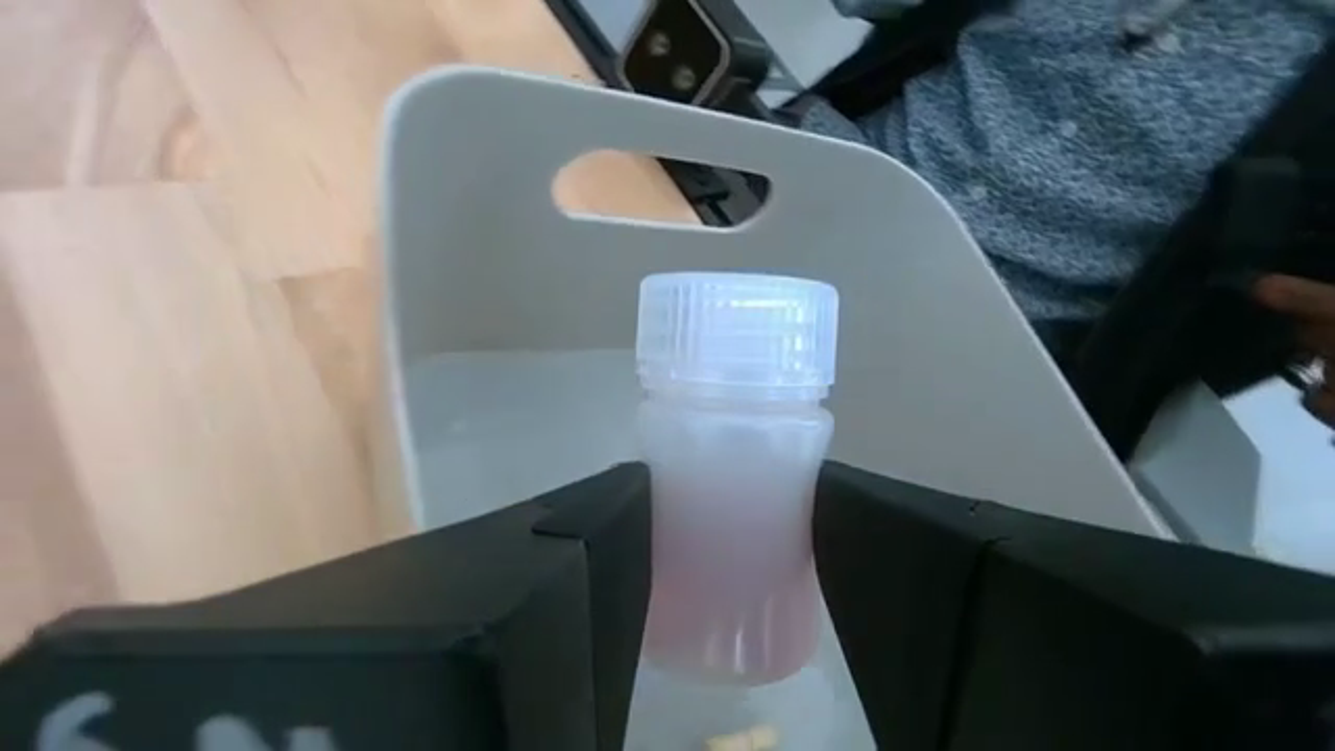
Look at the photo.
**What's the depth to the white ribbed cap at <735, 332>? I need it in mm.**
93 mm, roughly.

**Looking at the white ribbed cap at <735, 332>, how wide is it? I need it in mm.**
Probably around 16 mm.

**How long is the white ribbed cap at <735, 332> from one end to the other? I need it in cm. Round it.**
Approximately 3 cm.

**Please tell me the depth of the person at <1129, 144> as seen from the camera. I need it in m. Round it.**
It's about 0.51 m away.

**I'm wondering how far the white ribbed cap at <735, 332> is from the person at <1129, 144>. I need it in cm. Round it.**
Close to 56 cm.

